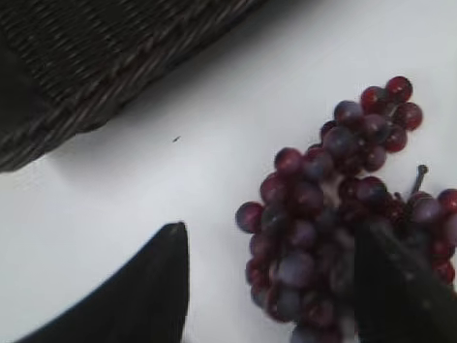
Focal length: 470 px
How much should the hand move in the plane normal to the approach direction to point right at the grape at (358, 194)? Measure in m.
To center the grape at (358, 194) on the tool axis, the gripper moves 0.054 metres right and 0.061 metres down.
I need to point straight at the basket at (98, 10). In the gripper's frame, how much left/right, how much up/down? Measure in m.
The gripper should go 0.118 metres left and 0.034 metres up.
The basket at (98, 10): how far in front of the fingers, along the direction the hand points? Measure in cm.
24.2 centimetres ahead.
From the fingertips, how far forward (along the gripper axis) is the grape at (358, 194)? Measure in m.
I'd say 0.152 metres.
